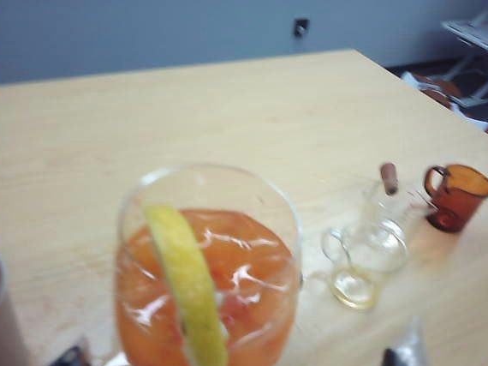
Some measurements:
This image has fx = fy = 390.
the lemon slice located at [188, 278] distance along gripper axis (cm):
1.3
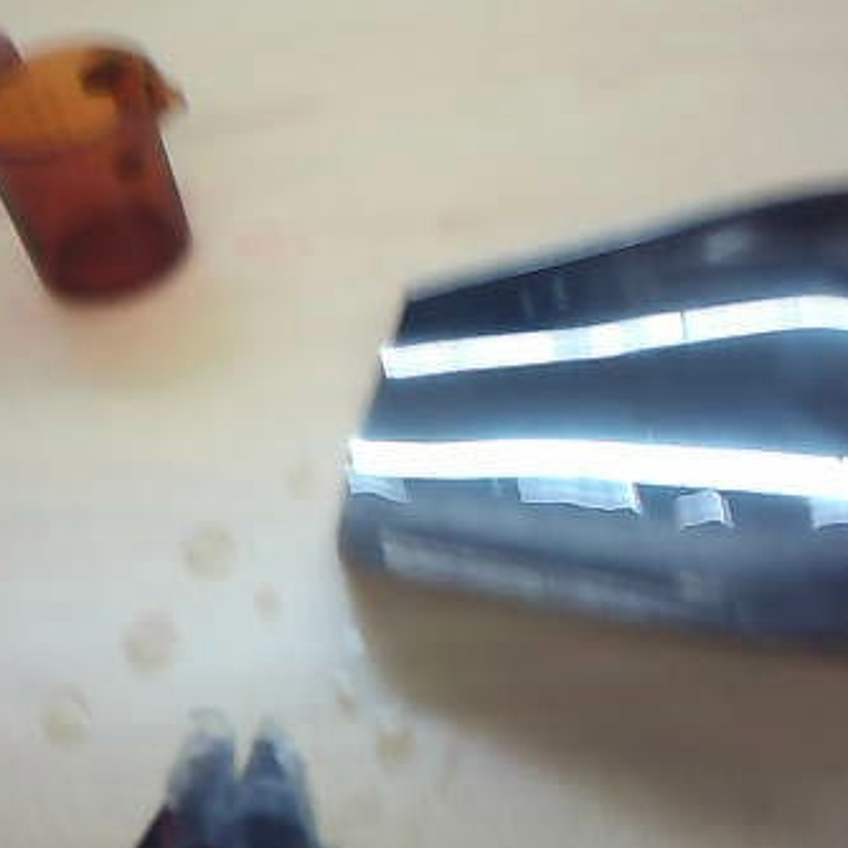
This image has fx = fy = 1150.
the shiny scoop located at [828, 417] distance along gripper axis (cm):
14.3
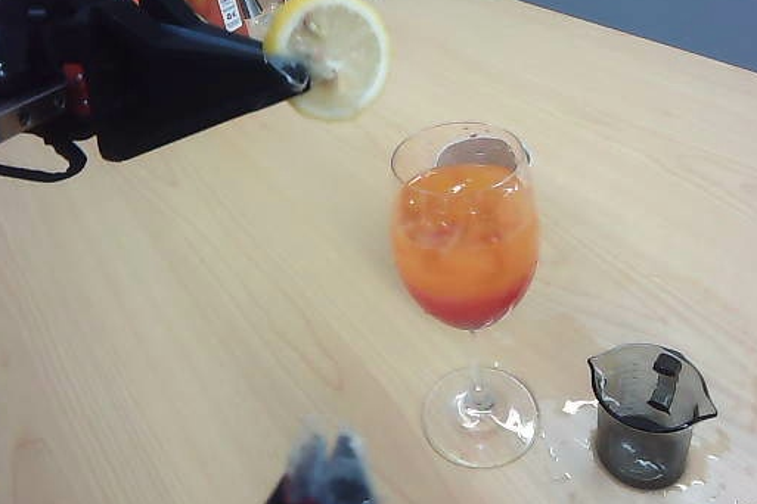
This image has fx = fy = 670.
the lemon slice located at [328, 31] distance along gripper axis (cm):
20.5
